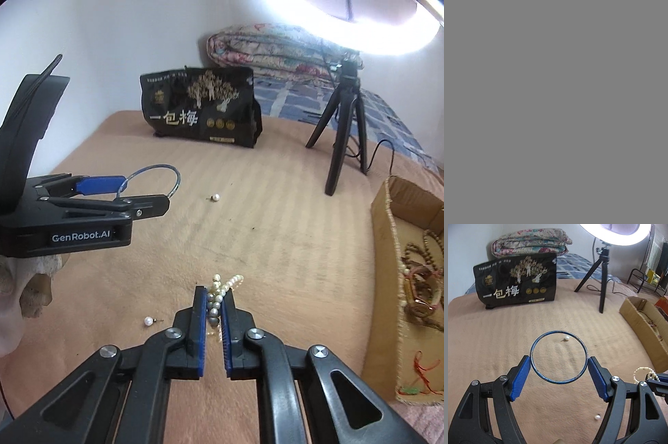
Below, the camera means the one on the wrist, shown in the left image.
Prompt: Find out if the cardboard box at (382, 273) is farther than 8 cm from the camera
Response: Yes

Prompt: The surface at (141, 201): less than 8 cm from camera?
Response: No

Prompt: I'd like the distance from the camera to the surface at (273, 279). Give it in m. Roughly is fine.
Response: 0.20 m

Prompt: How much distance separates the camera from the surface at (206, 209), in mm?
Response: 261 mm

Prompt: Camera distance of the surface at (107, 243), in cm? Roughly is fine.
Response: 10 cm

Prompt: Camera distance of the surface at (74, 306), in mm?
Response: 180 mm

